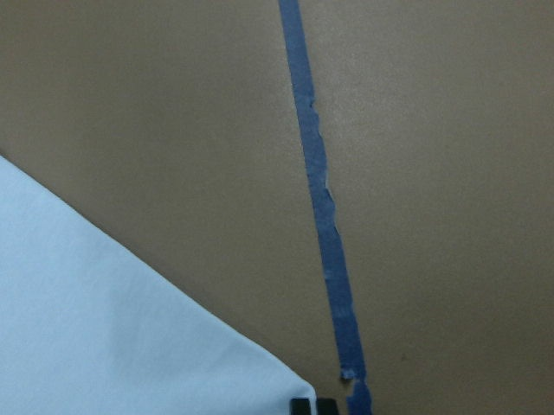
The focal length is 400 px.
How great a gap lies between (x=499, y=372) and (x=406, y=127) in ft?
0.361

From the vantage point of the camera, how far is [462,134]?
0.182 metres

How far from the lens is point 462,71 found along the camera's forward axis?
0.190 meters

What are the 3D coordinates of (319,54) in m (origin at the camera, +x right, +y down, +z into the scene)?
(0.021, -0.076, 0.201)

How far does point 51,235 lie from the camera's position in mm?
194

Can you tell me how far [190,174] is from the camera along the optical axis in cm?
19.4

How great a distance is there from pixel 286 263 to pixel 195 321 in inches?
1.88

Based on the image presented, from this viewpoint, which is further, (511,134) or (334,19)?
(334,19)

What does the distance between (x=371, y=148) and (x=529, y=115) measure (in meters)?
0.072

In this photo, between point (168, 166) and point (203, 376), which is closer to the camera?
point (203, 376)

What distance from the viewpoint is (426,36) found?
0.644ft

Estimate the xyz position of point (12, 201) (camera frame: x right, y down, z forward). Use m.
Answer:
(-0.130, -0.002, 0.196)

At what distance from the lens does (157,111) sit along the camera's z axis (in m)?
0.205

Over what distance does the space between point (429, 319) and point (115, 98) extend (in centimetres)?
18.6

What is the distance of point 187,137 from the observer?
0.653ft

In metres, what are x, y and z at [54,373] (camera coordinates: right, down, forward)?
(-0.100, 0.075, 0.178)

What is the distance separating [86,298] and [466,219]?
174 mm

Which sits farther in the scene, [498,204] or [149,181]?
[149,181]

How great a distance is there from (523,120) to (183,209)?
0.162m

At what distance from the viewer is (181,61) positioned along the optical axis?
210 mm

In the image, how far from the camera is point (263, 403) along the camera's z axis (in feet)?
0.532
